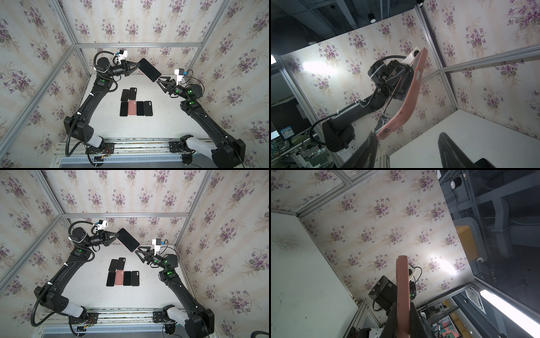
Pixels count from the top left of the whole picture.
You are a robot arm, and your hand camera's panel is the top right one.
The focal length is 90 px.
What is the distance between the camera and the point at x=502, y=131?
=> around 51.7 cm
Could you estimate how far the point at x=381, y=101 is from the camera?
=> around 33.6 cm
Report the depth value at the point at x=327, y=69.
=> around 67.6 cm
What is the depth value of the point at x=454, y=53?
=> around 74.4 cm
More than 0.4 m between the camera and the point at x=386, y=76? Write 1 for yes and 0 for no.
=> 0
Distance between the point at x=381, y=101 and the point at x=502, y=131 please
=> around 66.6 cm
